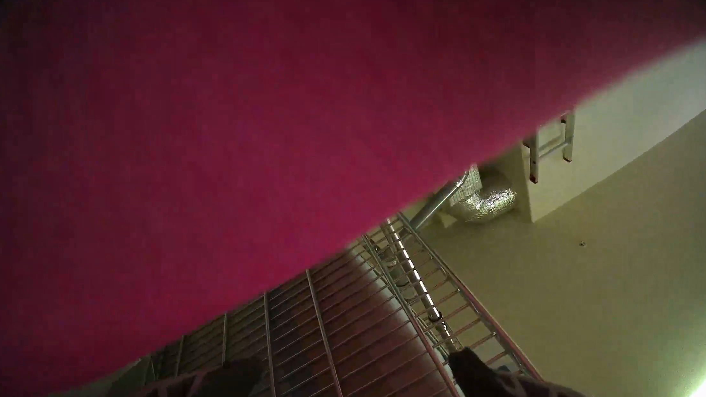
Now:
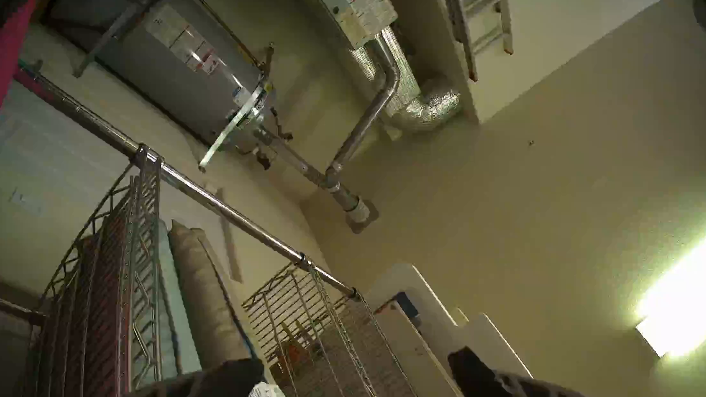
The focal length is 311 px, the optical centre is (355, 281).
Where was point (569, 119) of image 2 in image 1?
[617, 226]
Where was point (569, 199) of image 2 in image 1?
[618, 300]
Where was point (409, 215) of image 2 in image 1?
[458, 298]
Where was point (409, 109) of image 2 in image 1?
[469, 201]
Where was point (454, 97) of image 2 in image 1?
[511, 195]
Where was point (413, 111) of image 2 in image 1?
[472, 203]
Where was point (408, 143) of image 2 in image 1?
[460, 232]
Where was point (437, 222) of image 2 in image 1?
[488, 308]
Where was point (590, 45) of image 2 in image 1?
[637, 158]
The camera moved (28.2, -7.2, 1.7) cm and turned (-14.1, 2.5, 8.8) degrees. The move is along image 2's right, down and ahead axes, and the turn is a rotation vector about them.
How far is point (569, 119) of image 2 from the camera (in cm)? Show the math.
Match in image 1: (617, 226)
Lens distortion: too large to triangulate
Estimated depth ≈ 212.2 cm
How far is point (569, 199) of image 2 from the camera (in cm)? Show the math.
Match in image 1: (618, 300)
Lens distortion: too large to triangulate
Estimated depth ≈ 194.1 cm
